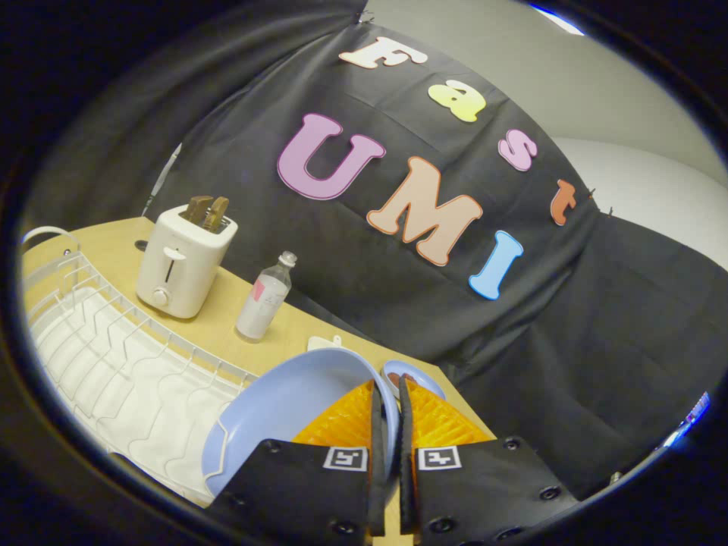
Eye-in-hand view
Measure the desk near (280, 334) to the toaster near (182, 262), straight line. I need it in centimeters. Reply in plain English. It comes to 28.2 centimeters.
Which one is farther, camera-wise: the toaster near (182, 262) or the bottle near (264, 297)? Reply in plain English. The bottle is farther.
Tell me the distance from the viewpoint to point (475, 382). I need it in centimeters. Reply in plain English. Approximately 95.8 centimeters.
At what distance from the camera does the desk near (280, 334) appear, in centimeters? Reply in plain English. About 49.8 centimeters from the camera.
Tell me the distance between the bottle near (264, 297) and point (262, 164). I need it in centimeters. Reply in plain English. Straight line: 53.0 centimeters.
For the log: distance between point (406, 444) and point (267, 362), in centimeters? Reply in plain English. That's roughly 38.9 centimeters.
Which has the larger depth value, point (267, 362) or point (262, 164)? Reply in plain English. Probably point (262, 164).
